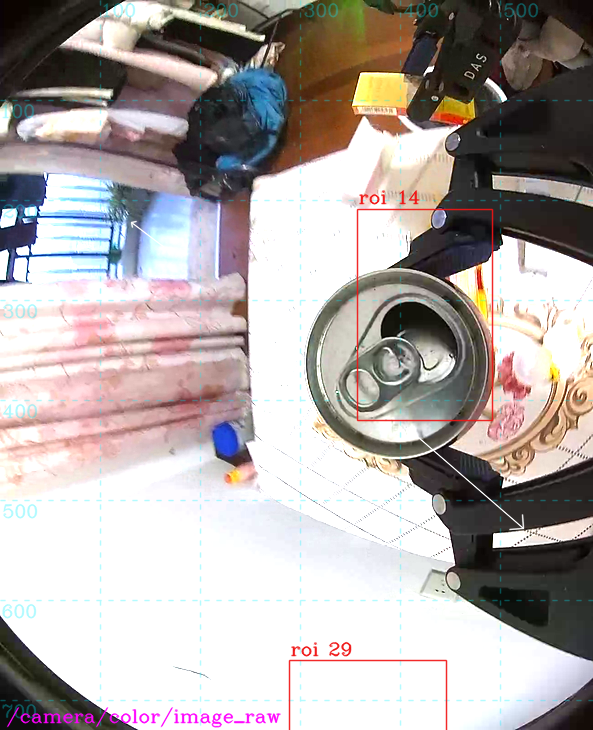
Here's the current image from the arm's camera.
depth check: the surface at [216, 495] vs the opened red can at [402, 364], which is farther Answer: surface at [216, 495]
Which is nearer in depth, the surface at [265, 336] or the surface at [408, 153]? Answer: surface at [408, 153]
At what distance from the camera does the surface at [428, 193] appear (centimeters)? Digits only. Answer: 26.1
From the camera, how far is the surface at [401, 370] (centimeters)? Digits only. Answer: 8.0
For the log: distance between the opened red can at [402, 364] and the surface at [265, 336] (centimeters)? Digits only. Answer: 37.2
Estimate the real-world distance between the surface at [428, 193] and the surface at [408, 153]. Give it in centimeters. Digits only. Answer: 6.7
